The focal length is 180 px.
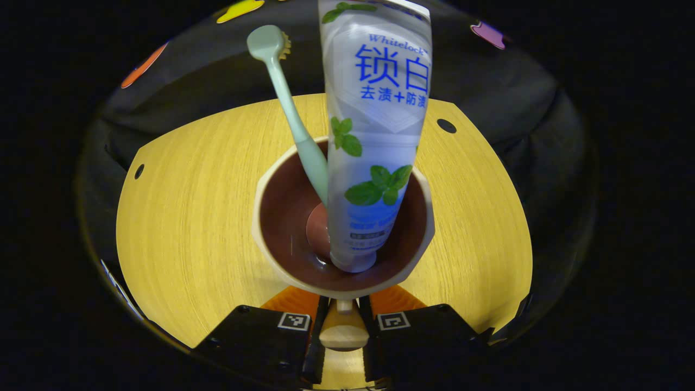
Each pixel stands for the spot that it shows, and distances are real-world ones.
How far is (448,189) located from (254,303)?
48.7 centimetres

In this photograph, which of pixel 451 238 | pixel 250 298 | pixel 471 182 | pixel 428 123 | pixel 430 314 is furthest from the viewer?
pixel 428 123

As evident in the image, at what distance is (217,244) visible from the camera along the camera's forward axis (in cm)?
26.0

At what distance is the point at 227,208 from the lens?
0.294 meters

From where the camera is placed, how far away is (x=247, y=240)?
273 mm

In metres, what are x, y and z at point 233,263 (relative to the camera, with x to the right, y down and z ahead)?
(-0.215, 0.141, 0.250)

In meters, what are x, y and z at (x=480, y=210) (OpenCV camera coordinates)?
(0.331, 0.039, 0.329)

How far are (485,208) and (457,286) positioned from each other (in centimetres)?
23.0

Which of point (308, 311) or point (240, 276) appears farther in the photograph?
point (240, 276)

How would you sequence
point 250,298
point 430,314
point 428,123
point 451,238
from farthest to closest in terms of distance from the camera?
point 428,123, point 451,238, point 250,298, point 430,314

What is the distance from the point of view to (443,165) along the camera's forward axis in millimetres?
375

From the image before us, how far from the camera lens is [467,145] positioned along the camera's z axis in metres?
0.420

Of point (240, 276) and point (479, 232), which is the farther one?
point (479, 232)

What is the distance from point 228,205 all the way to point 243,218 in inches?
2.13

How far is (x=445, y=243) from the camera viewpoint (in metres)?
0.295

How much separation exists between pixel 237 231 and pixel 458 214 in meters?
0.462

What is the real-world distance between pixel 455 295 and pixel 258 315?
0.372 metres

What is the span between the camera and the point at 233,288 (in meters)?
0.228

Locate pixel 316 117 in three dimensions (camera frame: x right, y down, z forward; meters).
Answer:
(-0.073, -0.220, 0.374)

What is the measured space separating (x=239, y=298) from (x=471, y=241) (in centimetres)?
49.6

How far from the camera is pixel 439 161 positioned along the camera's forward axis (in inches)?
15.02

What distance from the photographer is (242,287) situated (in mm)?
232

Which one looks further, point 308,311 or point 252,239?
point 252,239
